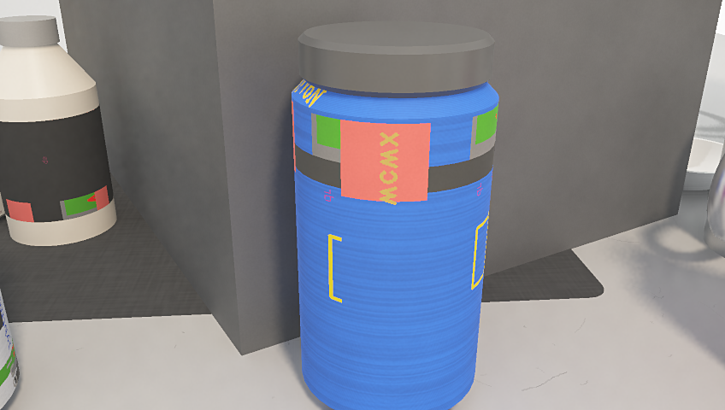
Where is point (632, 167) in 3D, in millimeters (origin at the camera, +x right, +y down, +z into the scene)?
(158, -22, 377)

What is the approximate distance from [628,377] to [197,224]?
19.8cm

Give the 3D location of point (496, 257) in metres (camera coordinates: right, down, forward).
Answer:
(0.071, 0.028, 0.341)

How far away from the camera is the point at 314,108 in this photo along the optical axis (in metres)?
0.20

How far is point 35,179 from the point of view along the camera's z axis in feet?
1.17

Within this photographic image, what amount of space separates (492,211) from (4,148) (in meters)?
0.26

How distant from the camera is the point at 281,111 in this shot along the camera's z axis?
0.813 ft

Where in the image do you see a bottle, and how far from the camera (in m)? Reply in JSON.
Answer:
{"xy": [50, 139], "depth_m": 0.351}

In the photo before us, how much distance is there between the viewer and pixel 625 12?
0.33 meters

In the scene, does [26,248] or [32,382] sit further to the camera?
[26,248]

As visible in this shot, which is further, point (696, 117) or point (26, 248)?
point (696, 117)

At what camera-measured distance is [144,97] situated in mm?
339

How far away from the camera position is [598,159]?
35.8 centimetres

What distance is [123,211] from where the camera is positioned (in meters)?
0.42

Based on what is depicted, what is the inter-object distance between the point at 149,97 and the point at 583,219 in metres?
0.25

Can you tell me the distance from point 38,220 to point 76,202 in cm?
2.3

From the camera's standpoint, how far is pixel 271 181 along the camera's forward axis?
25.6 cm

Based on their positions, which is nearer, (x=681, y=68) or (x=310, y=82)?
(x=310, y=82)
